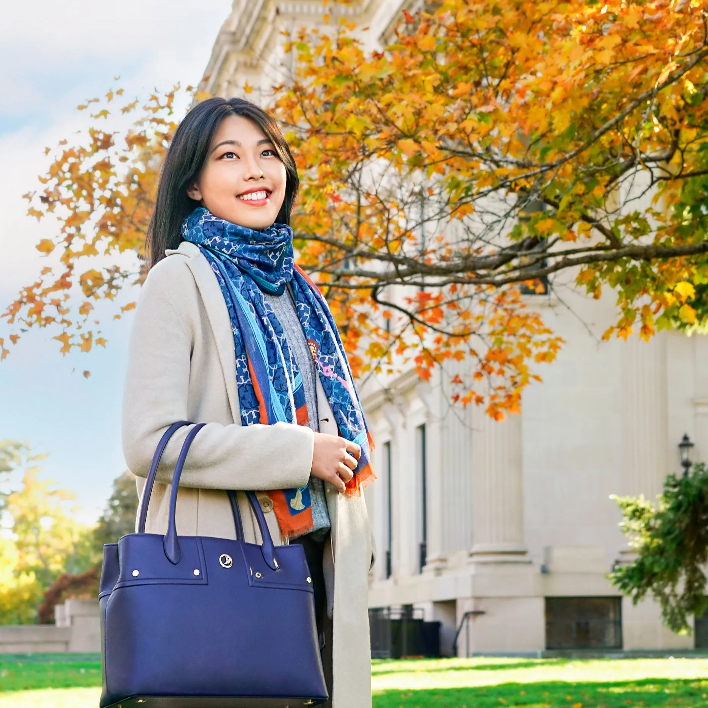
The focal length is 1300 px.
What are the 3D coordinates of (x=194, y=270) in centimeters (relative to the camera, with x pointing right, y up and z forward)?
(-39, 20, 314)

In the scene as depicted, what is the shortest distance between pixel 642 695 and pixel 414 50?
692 centimetres

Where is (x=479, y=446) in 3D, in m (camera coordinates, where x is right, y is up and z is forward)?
(2.78, -2.04, 28.74)

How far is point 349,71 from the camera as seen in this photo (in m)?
12.1

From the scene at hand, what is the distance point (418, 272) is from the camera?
10.3 metres

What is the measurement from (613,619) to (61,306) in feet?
58.6

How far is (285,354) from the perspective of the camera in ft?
10.3

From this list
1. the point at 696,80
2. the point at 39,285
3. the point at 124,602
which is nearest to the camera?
the point at 124,602

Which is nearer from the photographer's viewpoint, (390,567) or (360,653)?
(360,653)

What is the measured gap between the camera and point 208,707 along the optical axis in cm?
266

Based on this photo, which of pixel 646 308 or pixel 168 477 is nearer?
pixel 168 477

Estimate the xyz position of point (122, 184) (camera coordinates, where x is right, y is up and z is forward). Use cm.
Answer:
(-247, 181, 1390)

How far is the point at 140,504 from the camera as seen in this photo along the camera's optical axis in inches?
111

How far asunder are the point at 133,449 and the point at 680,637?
2517 centimetres

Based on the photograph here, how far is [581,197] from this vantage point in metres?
10.00

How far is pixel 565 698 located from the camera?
12.8 meters

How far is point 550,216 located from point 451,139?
1836mm

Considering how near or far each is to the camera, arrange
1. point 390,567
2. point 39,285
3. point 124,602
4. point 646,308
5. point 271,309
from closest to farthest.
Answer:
1. point 124,602
2. point 271,309
3. point 646,308
4. point 39,285
5. point 390,567

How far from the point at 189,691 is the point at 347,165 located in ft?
32.4

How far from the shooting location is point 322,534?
3.12 m

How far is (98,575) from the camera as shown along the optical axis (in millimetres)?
52886

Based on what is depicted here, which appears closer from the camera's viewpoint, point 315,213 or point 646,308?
point 646,308

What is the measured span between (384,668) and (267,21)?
26208mm
